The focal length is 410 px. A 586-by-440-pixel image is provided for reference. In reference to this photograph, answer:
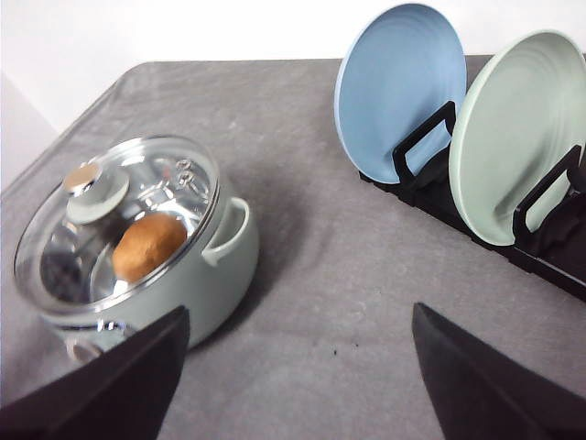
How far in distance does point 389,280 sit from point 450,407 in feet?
1.207

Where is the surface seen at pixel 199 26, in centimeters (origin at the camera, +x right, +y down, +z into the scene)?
(-21.6, -40.8, 88.2)

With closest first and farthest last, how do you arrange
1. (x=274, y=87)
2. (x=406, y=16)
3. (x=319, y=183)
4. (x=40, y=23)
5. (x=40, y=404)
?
(x=40, y=404)
(x=406, y=16)
(x=319, y=183)
(x=274, y=87)
(x=40, y=23)

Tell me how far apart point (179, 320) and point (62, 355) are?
1.694ft

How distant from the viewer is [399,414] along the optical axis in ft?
1.224

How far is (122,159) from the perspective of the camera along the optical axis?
51.6cm

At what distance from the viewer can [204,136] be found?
2.477ft

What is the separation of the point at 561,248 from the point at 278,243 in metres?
0.318

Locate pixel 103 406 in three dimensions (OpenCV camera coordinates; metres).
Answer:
(-0.037, 0.035, 0.079)

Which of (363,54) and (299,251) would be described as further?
(299,251)

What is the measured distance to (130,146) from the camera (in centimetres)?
51.0

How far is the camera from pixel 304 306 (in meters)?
0.470

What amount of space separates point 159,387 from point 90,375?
2.2 centimetres

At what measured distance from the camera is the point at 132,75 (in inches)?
39.91

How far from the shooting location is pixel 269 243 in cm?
54.8

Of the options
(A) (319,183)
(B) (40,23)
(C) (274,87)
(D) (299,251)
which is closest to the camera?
(D) (299,251)

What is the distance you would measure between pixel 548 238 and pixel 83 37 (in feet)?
3.787

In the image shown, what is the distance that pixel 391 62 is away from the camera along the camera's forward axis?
0.485m

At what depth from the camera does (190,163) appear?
19.32 inches

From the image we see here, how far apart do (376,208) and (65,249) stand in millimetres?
389

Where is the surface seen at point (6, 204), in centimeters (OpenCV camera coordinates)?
(-56.5, -2.7, 79.8)

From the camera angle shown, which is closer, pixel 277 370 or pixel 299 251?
pixel 277 370

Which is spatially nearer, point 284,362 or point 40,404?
point 40,404
